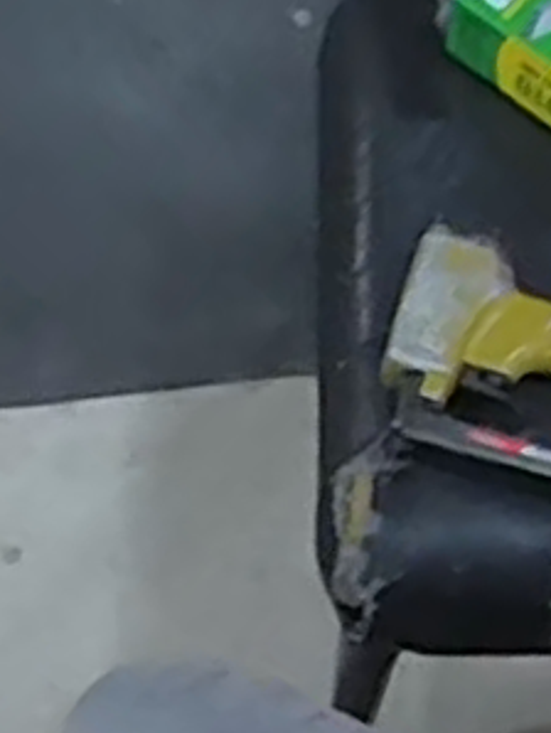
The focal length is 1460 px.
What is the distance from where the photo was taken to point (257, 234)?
1.346 meters

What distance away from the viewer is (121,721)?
26.12 inches

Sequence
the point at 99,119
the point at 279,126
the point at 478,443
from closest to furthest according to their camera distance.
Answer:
the point at 478,443 → the point at 279,126 → the point at 99,119

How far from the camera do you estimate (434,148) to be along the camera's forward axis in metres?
0.865

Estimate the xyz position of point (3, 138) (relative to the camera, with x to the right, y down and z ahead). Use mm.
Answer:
(-282, -236, 1532)

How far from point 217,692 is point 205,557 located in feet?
1.762

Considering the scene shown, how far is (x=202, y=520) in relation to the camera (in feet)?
3.879

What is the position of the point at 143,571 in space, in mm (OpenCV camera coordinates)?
(-106, 166, 1183)

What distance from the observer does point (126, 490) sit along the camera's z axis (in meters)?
1.216

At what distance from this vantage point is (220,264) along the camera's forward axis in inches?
53.88

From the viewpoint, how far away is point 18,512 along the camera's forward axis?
1.232 metres

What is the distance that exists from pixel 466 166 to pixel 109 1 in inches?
29.41

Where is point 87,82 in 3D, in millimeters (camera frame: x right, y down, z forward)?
(-193, -292, 1517)

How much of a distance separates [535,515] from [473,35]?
29.3cm

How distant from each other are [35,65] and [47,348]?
365mm

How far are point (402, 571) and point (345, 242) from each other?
221 millimetres

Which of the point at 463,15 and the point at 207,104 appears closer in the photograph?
the point at 463,15

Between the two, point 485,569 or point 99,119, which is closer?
point 485,569

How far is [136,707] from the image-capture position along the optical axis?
66.4cm

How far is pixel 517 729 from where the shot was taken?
1.110m

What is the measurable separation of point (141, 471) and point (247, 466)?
3.72 inches

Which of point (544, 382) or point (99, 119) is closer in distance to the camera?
point (544, 382)

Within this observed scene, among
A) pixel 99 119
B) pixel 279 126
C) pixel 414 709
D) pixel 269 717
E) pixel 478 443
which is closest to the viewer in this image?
pixel 269 717
